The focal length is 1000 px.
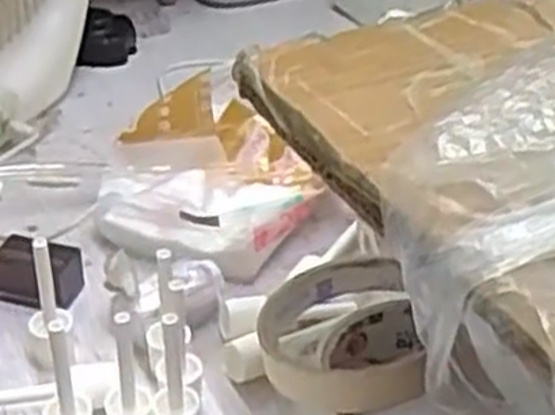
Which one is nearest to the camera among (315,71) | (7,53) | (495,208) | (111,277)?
(495,208)

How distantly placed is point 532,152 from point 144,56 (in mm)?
475

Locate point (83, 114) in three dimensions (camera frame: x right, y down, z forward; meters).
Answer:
(-0.122, -0.058, 0.623)

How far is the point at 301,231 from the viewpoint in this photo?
0.526m

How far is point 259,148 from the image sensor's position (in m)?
0.540

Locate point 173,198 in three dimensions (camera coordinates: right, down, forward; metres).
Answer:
(-0.050, -0.004, 0.477)

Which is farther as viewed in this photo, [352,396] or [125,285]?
[125,285]

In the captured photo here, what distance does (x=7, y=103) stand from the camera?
22.63 inches

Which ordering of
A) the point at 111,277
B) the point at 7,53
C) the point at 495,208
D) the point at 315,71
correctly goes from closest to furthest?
1. the point at 495,208
2. the point at 315,71
3. the point at 111,277
4. the point at 7,53

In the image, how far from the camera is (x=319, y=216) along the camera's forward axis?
0.530 meters

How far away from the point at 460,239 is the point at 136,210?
0.257 metres

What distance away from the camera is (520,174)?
0.852 feet

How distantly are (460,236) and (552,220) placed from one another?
25mm

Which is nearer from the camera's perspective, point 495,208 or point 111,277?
point 495,208

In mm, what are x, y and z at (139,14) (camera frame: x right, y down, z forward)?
(-105, -147, 748)

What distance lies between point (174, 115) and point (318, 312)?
138 millimetres

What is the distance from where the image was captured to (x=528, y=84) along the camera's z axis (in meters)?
0.276

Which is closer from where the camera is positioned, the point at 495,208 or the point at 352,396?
the point at 495,208

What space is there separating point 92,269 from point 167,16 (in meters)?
0.303

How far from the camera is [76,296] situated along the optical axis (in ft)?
1.603

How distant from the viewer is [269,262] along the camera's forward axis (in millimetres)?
504

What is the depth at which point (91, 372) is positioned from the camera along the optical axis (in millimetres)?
421

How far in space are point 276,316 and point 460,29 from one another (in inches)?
5.67
